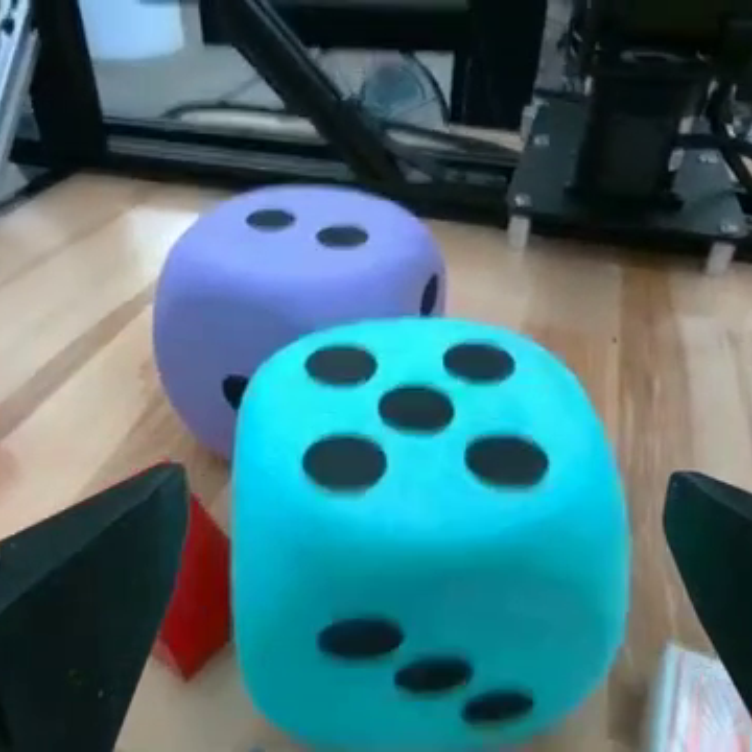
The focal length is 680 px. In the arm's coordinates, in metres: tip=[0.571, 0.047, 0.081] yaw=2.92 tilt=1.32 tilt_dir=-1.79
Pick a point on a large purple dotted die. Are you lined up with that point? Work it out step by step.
Large purple dotted die: pixel (293, 293)
Spot straight below the gripper: (420, 603)
Error right in the image ≈ -0.032 m
Error up in the image ≈ 0.100 m
Image right, in the arm's axes = (cos(yaw), sin(yaw)) = (cos(2.92), sin(2.92)) = (-0.976, 0.220)
Image up, in the arm's axes = (-sin(yaw), cos(yaw)) = (-0.220, -0.976)
Move = error right × image right + error up × image up = -0.032 × (-0.976, 0.220) + 0.100 × (-0.220, -0.976) = (0.009, -0.105) m
Target = tip + move = (0.571, 0.047) + (0.009, -0.105) = (0.580, -0.058) m
Distance to move = √(0.009² + (-0.105)²) = 0.105 m
Lined up (within 0.02 m)? 0.105 ≥ 0.02, so no
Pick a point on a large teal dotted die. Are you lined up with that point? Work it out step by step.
Large teal dotted die: pixel (416, 521)
Spot straight below the gripper: (420, 603)
Error right in the image ≈ -0.001 m
Error up in the image ≈ 0.008 m
Image right, in the arm's axes = (cos(yaw), sin(yaw)) = (cos(2.92), sin(2.92)) = (-0.976, 0.220)
Image up, in the arm's axes = (-sin(yaw), cos(yaw)) = (-0.220, -0.976)
Move = error right × image right + error up × image up = -0.001 × (-0.976, 0.220) + 0.008 × (-0.220, -0.976) = (-0.001, -0.008) m
Target = tip + move = (0.571, 0.047) + (-0.001, -0.008) = (0.570, 0.039) m
Distance to move = √((-0.001)² + (-0.008)²) = 0.008 m
Lined up (within 0.02 m)? 0.008 < 0.02, so yes
